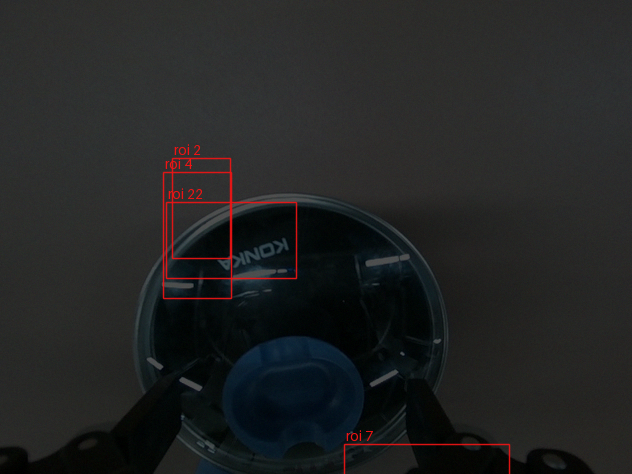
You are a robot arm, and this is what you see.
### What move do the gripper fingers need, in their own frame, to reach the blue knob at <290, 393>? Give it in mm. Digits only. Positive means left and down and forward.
2, 5, 3

